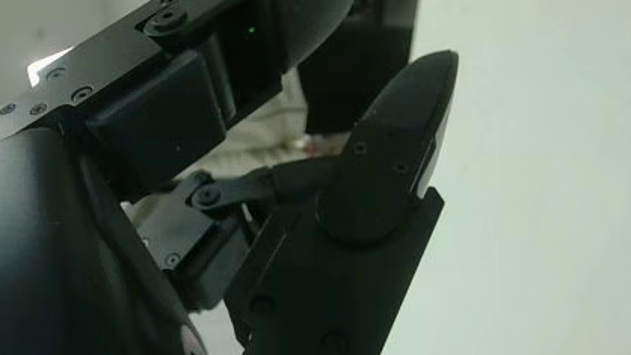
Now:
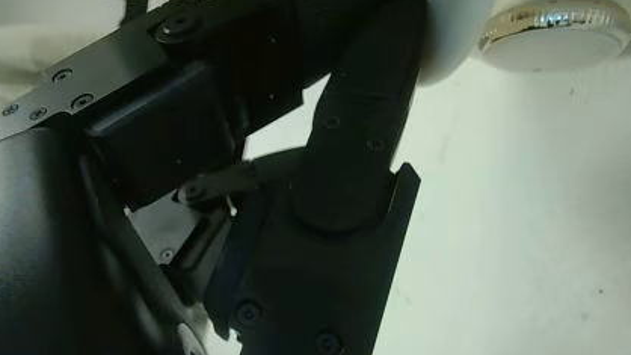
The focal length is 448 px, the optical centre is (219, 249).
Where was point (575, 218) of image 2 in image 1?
out of view
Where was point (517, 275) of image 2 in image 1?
out of view
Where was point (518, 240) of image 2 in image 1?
out of view
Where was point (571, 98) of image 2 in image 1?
out of view
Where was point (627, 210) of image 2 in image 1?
out of view
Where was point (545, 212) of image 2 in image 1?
out of view
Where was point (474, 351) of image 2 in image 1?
out of view
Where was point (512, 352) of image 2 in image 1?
out of view
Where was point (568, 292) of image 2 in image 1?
out of view
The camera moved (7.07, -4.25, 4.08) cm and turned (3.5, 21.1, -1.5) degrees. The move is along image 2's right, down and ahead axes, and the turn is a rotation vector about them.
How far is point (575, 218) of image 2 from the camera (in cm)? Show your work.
Same point in image 1: out of view, so can't triangulate
Depth ≈ 12.2 cm
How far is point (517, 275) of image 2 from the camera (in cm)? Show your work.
Same point in image 1: out of view, so can't triangulate
Depth ≈ 13.8 cm
